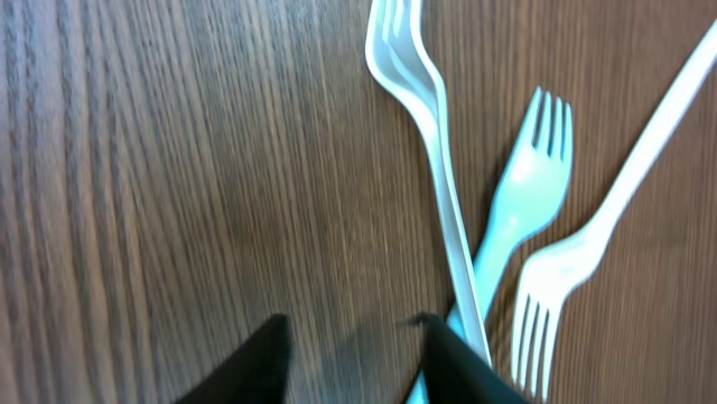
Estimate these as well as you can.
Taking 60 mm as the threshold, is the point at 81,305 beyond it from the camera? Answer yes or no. Yes
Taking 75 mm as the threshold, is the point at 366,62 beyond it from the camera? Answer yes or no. Yes
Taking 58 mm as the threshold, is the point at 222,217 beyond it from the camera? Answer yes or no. Yes
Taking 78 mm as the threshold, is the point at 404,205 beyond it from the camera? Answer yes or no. Yes
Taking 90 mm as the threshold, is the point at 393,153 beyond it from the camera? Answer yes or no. Yes
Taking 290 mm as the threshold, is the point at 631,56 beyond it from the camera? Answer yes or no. No
